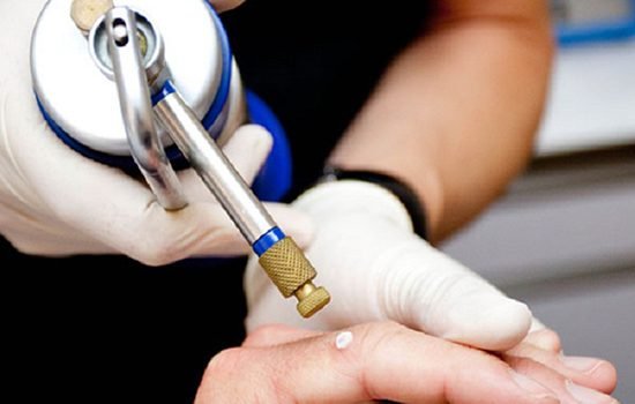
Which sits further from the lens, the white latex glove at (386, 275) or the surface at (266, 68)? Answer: surface at (266, 68)
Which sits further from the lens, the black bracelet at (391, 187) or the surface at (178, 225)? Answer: black bracelet at (391, 187)
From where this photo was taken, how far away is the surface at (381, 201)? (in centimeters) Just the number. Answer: 61.6
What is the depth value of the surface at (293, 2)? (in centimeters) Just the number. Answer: 68.4
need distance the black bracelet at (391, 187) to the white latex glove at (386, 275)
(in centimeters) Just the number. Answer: 10.0
